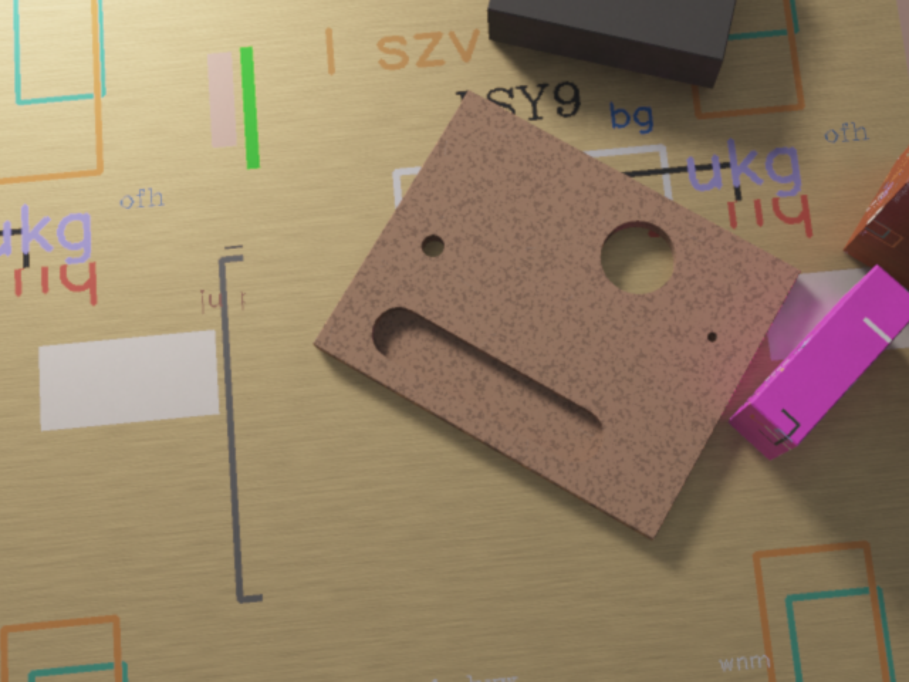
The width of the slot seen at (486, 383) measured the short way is 2.7 centimeters.
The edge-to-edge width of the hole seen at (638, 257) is 3.8 centimeters.
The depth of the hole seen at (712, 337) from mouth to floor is 0.5 centimeters.
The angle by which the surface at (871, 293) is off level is 0°.
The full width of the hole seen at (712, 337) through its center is 0.5 centimeters.
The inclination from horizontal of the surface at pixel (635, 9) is 0°.
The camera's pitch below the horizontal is 78°.
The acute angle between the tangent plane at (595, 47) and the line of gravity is 0°.
